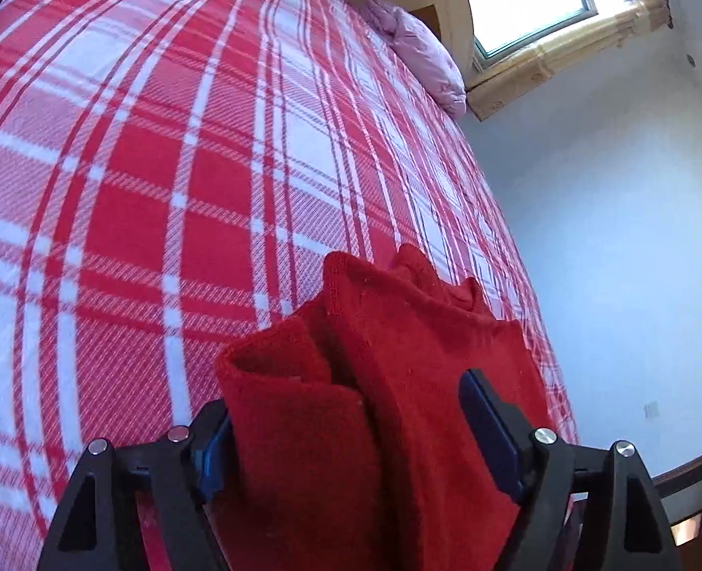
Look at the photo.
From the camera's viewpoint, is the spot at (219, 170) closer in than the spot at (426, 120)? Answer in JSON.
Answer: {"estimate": true}
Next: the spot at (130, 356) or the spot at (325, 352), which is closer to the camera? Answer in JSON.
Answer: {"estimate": "spot at (130, 356)"}
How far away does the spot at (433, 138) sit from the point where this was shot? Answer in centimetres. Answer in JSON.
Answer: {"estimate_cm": 57.8}
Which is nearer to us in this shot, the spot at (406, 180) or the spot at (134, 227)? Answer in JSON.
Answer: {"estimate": "spot at (134, 227)"}
